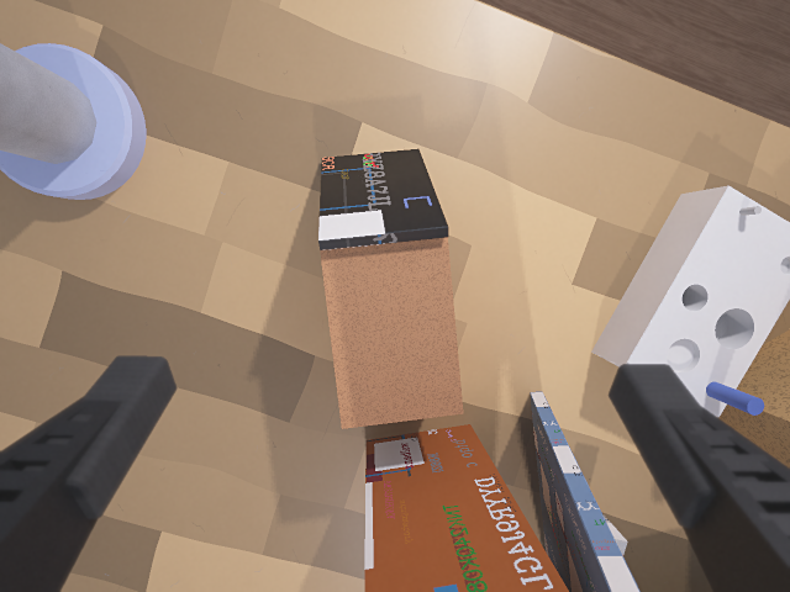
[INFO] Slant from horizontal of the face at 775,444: 90 degrees
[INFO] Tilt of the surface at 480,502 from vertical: 0 degrees
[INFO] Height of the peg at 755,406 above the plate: 31 millimetres
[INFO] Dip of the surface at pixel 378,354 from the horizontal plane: 0 degrees
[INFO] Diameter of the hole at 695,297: 17 millimetres
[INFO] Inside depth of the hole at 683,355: 5 millimetres
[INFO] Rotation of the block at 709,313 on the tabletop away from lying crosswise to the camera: 62 degrees
